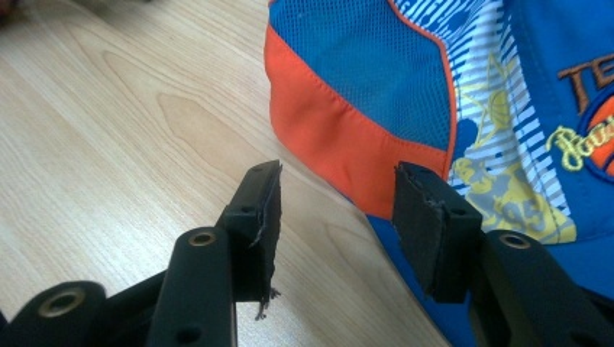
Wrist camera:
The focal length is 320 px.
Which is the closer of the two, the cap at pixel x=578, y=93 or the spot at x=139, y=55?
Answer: The cap at pixel x=578, y=93.
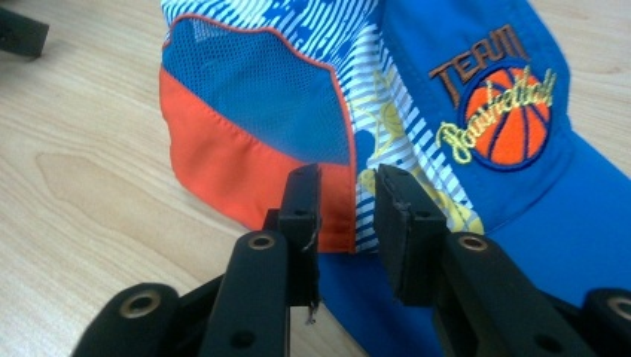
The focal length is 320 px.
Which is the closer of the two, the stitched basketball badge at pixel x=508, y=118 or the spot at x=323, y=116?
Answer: The stitched basketball badge at pixel x=508, y=118.
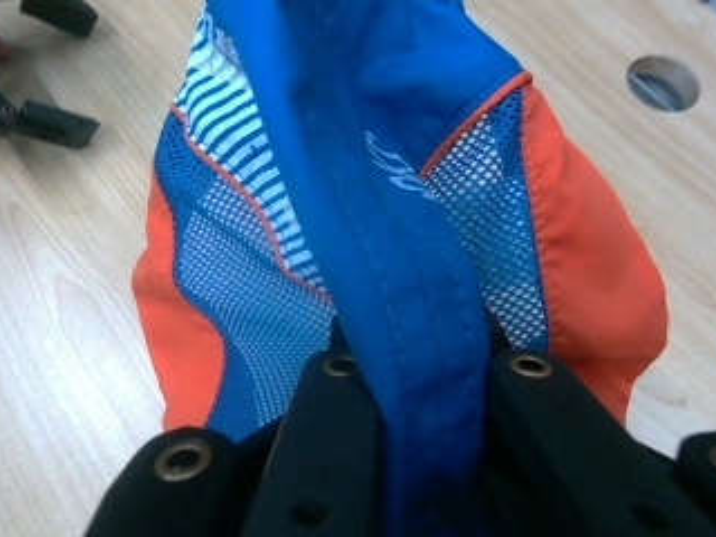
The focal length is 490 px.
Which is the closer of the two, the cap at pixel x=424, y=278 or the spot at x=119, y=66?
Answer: The cap at pixel x=424, y=278.
